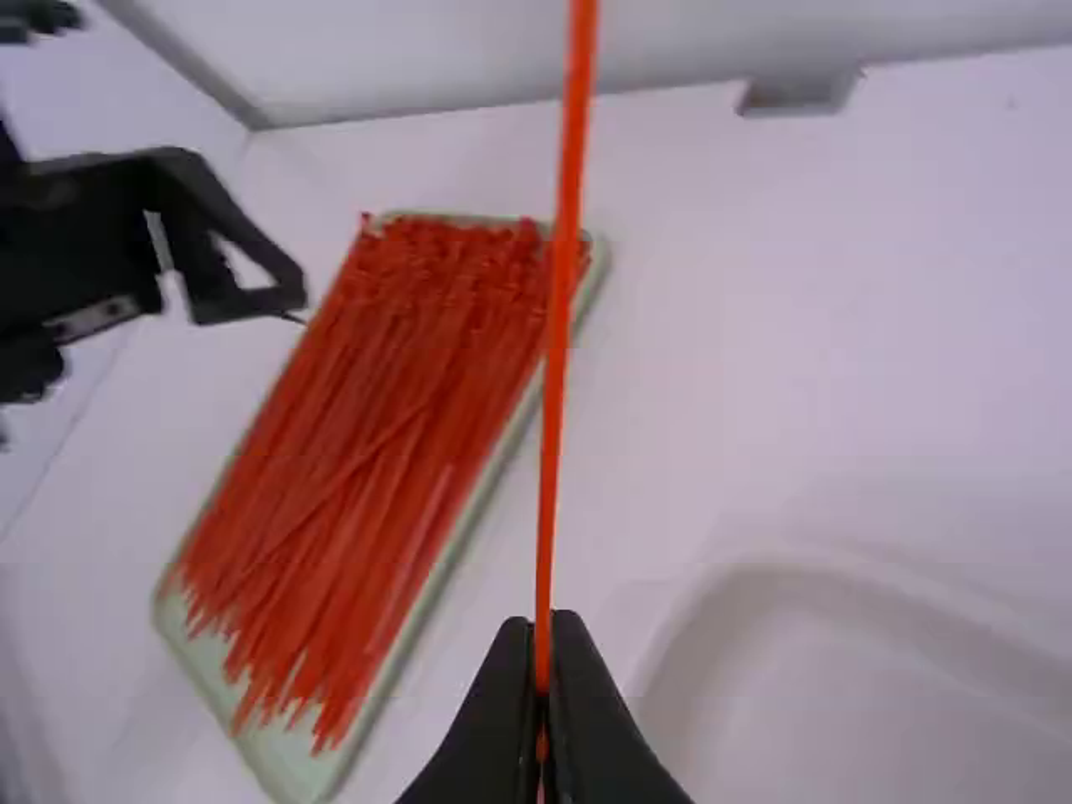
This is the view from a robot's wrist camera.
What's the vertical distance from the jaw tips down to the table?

To bring its tips level with the table, the hand must descend 0.194 m.

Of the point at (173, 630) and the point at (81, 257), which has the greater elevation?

The one that's higher is the point at (81, 257).

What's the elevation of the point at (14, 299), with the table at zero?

Measured up from the table, the point at (14, 299) is at 0.229 m.

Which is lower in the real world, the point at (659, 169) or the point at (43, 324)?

Of the point at (659, 169) and the point at (43, 324), the point at (659, 169) is lower.

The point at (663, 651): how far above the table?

Relative to the table, the height of the point at (663, 651) is 0.038 m.

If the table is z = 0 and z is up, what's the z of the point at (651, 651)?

Measured up from the table, the point at (651, 651) is at 0.041 m.

